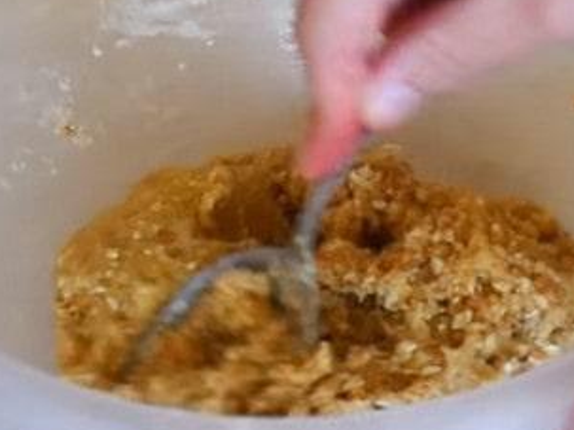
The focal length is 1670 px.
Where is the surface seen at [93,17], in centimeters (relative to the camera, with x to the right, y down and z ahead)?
(-7, -7, 62)

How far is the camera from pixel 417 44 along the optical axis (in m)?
0.42

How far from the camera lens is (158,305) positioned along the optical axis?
0.54 m

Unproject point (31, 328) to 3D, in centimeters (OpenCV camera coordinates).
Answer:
(-8, 4, 56)

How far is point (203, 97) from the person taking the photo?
2.09ft

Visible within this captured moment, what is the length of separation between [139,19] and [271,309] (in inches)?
5.7

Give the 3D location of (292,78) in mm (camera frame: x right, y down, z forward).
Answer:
(2, -52, 641)

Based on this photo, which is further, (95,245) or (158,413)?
(95,245)

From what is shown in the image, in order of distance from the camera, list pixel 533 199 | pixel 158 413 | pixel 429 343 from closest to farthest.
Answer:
pixel 158 413 → pixel 429 343 → pixel 533 199

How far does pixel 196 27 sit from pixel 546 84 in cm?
13

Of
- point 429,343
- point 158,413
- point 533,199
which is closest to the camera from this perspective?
point 158,413

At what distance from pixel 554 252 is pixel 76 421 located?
0.21m

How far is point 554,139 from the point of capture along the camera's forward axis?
1.99 feet

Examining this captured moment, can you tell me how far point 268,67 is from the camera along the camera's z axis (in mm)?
640

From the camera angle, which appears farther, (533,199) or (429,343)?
(533,199)

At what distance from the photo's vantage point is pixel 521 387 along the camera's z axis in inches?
15.7

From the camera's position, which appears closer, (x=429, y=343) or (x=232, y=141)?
(x=429, y=343)

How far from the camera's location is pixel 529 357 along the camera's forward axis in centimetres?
51

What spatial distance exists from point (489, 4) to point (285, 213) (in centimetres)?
19

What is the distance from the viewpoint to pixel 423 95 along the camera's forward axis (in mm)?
442

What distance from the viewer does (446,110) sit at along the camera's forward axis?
62 cm

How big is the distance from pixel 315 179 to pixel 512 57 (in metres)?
0.10

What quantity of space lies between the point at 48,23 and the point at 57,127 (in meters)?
0.04
